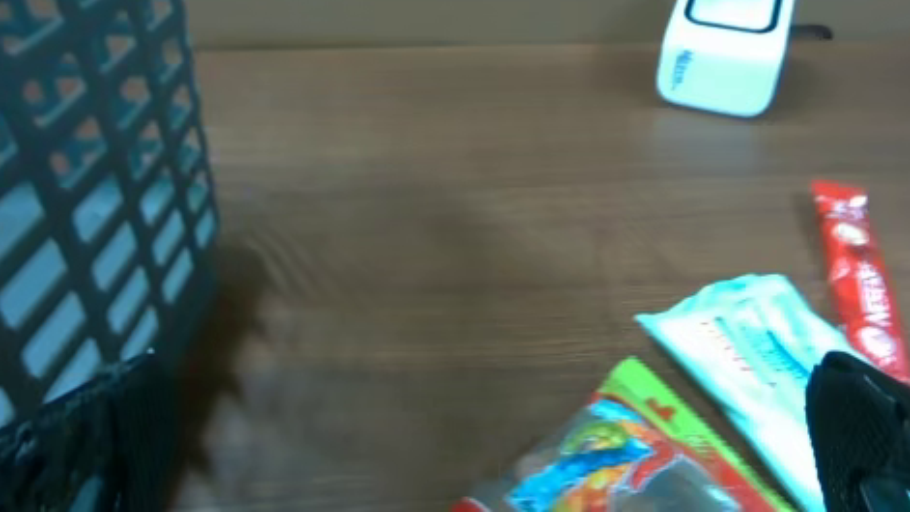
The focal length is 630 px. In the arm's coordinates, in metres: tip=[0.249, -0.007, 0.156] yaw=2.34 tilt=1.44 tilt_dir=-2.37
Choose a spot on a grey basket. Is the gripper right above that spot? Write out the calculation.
Grey basket: pixel (49, 219)
Spot straight below the gripper: below the image
Error right in the image ≈ -0.138 m
Error up in the image ≈ 0.088 m
Image right, in the arm's axes = (cos(yaw), sin(yaw)) = (cos(2.34), sin(2.34)) = (-0.696, 0.718)
Image up, in the arm's axes = (-sin(yaw), cos(yaw)) = (-0.718, -0.696)
Move = error right × image right + error up × image up = -0.138 × (-0.696, 0.718) + 0.088 × (-0.718, -0.696) = (0.033, -0.160) m
Goal = tip + move = (0.249, -0.007) + (0.033, -0.160) = (0.282, -0.167) m
Length of the move = √(0.033² + (-0.160)²) = 0.163 m
Lined up (within 0.02 m)? 0.163 ≥ 0.02, so no
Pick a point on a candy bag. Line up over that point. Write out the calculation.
Candy bag: pixel (744, 337)
Spot straight below the gripper: below the image
Error right in the image ≈ 0.110 m
Error up in the image ≈ 0.134 m
Image right, in the arm's axes = (cos(yaw), sin(yaw)) = (cos(2.34), sin(2.34)) = (-0.696, 0.718)
Image up, in the arm's axes = (-sin(yaw), cos(yaw)) = (-0.718, -0.696)
Move = error right × image right + error up × image up = 0.110 × (-0.696, 0.718) + 0.134 × (-0.718, -0.696) = (-0.173, -0.014) m
Goal = tip + move = (0.249, -0.007) + (-0.173, -0.014) = (0.076, -0.021) m
Length of the move = √((-0.173)² + (-0.014)²) = 0.174 m
Lined up to begin with (within 0.02 m)? 0.174 ≥ 0.02, so no
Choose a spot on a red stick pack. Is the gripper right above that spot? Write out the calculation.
Red stick pack: pixel (860, 288)
Spot straight below the gripper: below the image
Error right in the image ≈ 0.190 m
Error up in the image ≈ 0.181 m
Image right, in the arm's axes = (cos(yaw), sin(yaw)) = (cos(2.34), sin(2.34)) = (-0.696, 0.718)
Image up, in the arm's axes = (-sin(yaw), cos(yaw)) = (-0.718, -0.696)
Move = error right × image right + error up × image up = 0.190 × (-0.696, 0.718) + 0.181 × (-0.718, -0.696) = (-0.262, 0.010) m
Goal = tip + move = (0.249, -0.007) + (-0.262, 0.010) = (-0.013, 0.003) m
Length of the move = √((-0.262)² + 0.010²) = 0.262 m
Lined up (within 0.02 m)? 0.262 ≥ 0.02, so no
